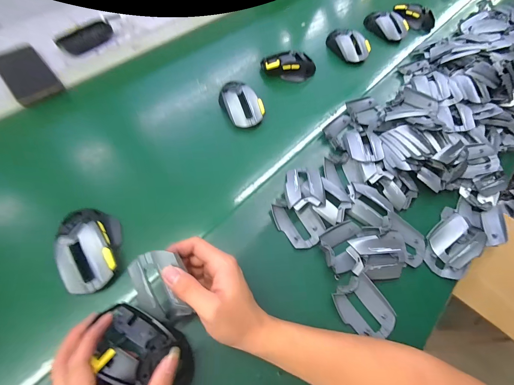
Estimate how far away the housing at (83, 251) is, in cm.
32.5
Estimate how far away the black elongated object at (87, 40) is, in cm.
52.3
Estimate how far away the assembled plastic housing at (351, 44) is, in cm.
58.0
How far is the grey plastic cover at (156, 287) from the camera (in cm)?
26.7
